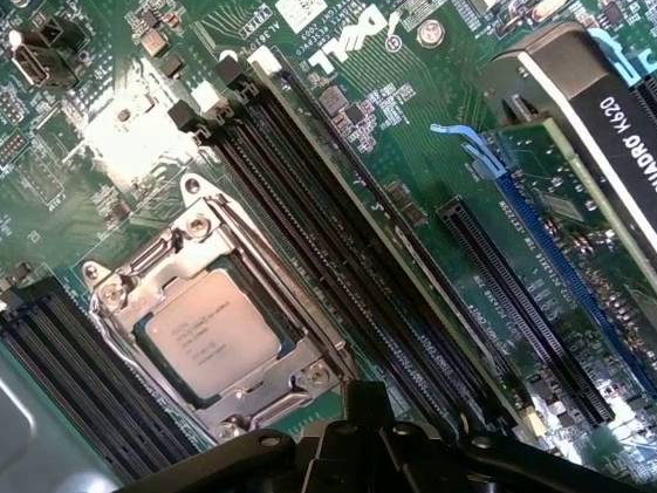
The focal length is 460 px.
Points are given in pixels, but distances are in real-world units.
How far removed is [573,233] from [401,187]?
0.06 metres

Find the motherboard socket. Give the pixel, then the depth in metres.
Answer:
(206, 317), 0.168 metres

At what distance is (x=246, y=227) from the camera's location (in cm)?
16.3

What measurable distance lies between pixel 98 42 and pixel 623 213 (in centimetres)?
16.7

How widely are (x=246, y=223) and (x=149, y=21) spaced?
2.94 inches

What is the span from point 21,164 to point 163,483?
14.8 centimetres

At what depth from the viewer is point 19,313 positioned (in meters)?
0.17

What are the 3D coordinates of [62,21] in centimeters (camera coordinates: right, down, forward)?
(-8.8, -7.5, 15.2)

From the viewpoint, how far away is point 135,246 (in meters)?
0.17

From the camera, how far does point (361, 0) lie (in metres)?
0.14

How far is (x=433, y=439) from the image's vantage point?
103mm

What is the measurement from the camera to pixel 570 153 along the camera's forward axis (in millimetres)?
78

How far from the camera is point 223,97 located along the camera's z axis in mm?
142

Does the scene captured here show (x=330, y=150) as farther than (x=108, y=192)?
No

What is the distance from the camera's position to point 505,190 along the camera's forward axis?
0.15m

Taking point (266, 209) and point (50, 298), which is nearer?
point (266, 209)

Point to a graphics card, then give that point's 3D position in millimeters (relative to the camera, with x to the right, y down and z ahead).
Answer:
(643,143), at (53, -17, 77)

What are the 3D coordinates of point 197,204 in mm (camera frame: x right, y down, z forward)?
(-46, -15, 163)

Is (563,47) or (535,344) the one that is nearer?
(563,47)
